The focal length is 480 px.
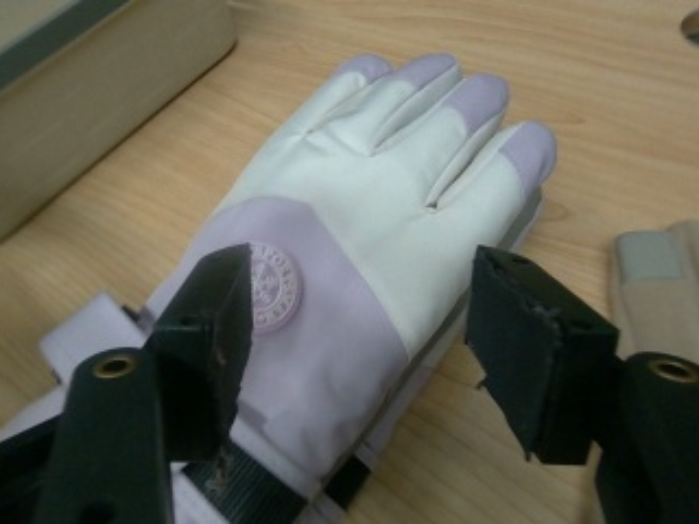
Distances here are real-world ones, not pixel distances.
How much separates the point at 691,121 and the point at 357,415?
23.5 centimetres

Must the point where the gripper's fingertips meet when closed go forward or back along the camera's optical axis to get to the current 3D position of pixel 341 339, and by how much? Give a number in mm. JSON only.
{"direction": "forward", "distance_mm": 25}

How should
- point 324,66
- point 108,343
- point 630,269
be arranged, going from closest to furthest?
point 108,343
point 630,269
point 324,66

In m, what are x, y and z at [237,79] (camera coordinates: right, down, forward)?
(-0.081, -0.130, 0.333)

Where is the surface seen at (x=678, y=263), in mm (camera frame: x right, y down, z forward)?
(127, 0, 193)

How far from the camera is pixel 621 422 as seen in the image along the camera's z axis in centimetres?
7.0

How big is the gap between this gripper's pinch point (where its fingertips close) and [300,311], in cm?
3.4

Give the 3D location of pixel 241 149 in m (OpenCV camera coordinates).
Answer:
(-0.067, -0.070, 0.291)

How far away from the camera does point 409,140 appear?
0.170 meters

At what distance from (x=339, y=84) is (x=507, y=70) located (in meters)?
0.144

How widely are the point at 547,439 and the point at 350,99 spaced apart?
0.150 m

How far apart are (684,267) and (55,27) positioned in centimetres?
31.9

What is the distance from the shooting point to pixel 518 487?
0.170 m

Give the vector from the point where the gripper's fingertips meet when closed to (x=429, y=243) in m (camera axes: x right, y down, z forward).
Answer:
(0.024, -0.012, 0.037)

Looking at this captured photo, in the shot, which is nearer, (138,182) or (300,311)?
(300,311)

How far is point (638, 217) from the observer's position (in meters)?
0.224

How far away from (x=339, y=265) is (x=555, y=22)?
0.264 m

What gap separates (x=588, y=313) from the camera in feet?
0.250

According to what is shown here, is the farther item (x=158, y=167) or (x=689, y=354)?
(x=158, y=167)

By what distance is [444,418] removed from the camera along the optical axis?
186 millimetres

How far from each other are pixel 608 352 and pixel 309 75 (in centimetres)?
29.5

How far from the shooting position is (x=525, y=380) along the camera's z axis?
0.267ft

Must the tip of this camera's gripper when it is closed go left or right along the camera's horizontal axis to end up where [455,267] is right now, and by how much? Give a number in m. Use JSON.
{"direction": "right", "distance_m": 0.032}

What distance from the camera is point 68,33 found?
24.8cm

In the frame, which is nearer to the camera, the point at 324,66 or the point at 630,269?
the point at 630,269

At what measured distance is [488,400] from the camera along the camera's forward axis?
0.615ft

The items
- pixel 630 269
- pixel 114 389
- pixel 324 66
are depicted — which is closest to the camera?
pixel 114 389
